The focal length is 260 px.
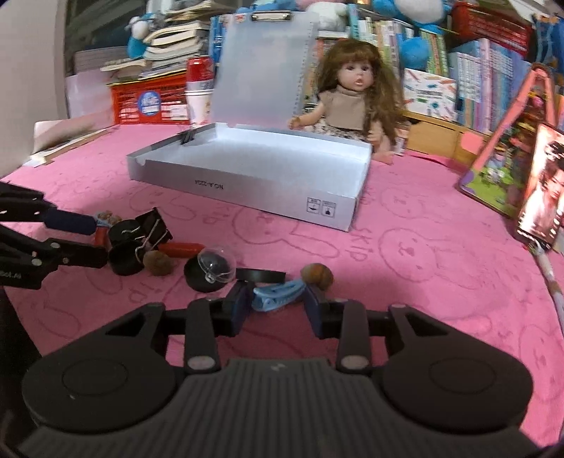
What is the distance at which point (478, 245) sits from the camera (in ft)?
0.763

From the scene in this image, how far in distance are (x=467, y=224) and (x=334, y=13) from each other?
1.837 ft

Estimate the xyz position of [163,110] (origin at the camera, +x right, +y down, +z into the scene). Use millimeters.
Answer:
(-332, -329, 653)

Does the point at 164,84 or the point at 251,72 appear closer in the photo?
the point at 251,72

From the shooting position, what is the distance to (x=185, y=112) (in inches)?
24.89

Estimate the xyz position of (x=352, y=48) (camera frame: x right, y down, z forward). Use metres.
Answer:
(0.134, -0.321, 0.387)

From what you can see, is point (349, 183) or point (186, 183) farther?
point (349, 183)

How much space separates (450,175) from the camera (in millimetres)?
422

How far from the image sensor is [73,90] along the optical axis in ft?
1.775

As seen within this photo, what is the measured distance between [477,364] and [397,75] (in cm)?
60.1

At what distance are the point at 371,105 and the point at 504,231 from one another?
1.049 feet

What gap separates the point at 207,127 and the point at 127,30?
1.767ft

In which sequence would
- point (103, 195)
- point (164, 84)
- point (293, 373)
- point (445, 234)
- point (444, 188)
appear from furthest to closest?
point (164, 84) > point (444, 188) > point (103, 195) > point (445, 234) > point (293, 373)

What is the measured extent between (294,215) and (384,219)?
0.327ft

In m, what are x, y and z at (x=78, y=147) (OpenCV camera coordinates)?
(-0.513, -0.196, 0.503)

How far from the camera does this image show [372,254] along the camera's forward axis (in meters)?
0.218

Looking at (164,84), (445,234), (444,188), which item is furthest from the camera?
(164,84)

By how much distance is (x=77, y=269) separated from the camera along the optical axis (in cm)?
17.5

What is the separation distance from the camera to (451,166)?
46.0 cm

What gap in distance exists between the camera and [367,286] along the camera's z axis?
185 mm

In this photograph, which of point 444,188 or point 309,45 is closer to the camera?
point 444,188

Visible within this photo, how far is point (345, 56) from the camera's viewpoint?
39.2cm

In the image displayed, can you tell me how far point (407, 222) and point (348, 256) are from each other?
0.336ft
